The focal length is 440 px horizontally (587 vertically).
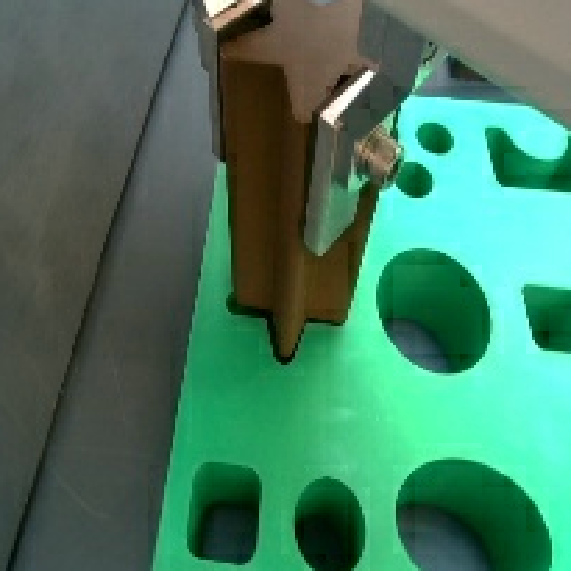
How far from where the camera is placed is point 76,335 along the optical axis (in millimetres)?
246

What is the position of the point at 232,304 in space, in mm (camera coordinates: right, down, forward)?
(-26, 7, 211)

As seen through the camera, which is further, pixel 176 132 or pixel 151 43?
pixel 151 43

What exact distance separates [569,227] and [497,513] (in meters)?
0.122

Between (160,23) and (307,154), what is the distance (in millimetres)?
310

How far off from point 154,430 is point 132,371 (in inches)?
1.20

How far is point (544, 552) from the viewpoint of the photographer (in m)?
0.172

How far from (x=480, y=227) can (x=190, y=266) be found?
0.168 meters

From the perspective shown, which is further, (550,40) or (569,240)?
(569,240)

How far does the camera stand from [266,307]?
181mm

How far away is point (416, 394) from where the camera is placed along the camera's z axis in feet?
0.632

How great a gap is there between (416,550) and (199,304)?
129mm

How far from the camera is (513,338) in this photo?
20.8 cm

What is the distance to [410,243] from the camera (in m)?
0.228

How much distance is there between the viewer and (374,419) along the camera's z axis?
0.187m

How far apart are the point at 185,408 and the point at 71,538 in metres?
0.083

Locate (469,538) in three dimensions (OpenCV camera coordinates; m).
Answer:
(0.083, 0.086, 0.207)

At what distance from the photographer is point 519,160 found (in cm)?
26.7

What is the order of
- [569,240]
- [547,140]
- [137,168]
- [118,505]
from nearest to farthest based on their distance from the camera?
1. [118,505]
2. [569,240]
3. [547,140]
4. [137,168]

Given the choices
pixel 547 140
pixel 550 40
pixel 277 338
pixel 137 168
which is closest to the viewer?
pixel 550 40

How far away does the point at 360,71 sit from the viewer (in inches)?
4.61

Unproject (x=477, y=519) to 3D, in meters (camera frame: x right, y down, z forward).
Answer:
(0.084, 0.077, 0.200)
